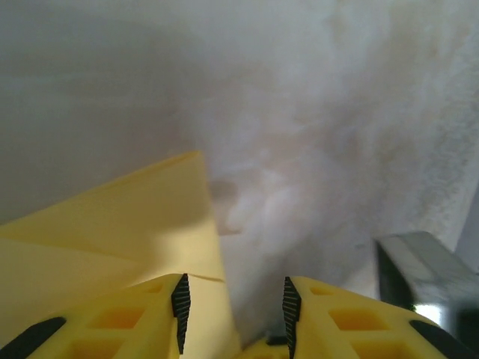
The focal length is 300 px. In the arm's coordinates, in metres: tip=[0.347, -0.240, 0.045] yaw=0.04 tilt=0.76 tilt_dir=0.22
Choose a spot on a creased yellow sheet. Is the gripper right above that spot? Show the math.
Creased yellow sheet: pixel (142, 227)
Going straight down, the gripper lands at: (189, 255)
Offset right in the image ≈ -0.017 m
Offset up in the image ≈ 0.018 m
Image right, in the arm's axes = (cos(yaw), sin(yaw)) = (cos(0.04), sin(0.04)) = (0.999, 0.040)
Image up, in the arm's axes = (-sin(yaw), cos(yaw)) = (-0.040, 0.999)
Move = offset right × image right + offset up × image up = -0.017 × (0.999, 0.040) + 0.018 × (-0.040, 0.999) = (-0.018, 0.017) m
Goal = tip + move = (0.347, -0.240) + (-0.018, 0.017) = (0.329, -0.223) m
Length of the move = √((-0.018)² + 0.017²) = 0.025 m
Lined up (within 0.02 m)? 0.025 ≥ 0.02, so no
